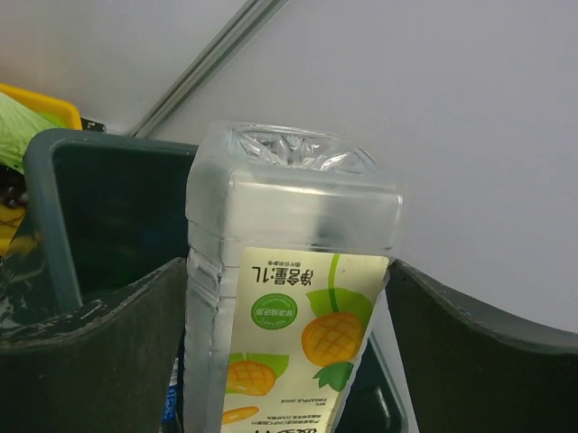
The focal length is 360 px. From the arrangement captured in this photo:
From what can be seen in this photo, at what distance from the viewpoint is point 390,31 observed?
1.331ft

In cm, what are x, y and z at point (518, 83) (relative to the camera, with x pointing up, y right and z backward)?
(12.9, 21.2, -32.8)

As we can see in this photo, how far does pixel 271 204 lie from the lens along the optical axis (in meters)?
0.112

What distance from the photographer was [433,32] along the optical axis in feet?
1.233

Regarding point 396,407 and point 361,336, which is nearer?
point 361,336

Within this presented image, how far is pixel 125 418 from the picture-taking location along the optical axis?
90 mm

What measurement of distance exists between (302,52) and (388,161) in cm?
20.4

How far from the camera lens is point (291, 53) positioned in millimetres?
494

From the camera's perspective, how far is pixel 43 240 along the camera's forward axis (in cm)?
18.0

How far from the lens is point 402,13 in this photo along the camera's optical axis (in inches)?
15.67

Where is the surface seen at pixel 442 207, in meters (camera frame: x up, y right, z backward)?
(0.013, 0.155, -0.366)

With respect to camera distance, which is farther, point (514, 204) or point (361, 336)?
point (514, 204)

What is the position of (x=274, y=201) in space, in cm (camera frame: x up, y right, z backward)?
(0.6, -0.6, -11.2)

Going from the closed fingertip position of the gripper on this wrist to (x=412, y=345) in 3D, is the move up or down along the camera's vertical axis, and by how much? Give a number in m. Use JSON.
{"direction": "down", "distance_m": 0.022}

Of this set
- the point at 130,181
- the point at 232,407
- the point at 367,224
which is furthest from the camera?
the point at 130,181

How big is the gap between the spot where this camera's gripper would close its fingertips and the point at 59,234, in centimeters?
12.5

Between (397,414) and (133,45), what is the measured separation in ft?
1.979

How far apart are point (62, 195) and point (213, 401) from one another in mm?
192

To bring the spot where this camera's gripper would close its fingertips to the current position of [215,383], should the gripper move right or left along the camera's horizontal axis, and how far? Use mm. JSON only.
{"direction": "left", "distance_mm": 28}

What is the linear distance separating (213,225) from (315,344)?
0.061m

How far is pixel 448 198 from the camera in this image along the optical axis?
362mm

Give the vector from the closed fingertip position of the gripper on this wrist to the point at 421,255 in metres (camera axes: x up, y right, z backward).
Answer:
(-0.018, 0.139, -0.227)

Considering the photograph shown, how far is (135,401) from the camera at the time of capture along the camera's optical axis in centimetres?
9.6

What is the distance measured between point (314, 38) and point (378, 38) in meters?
0.095

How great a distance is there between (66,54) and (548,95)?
61.0 centimetres

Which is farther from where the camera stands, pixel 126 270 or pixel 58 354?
pixel 126 270

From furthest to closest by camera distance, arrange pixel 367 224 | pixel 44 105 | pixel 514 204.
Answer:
pixel 44 105, pixel 514 204, pixel 367 224
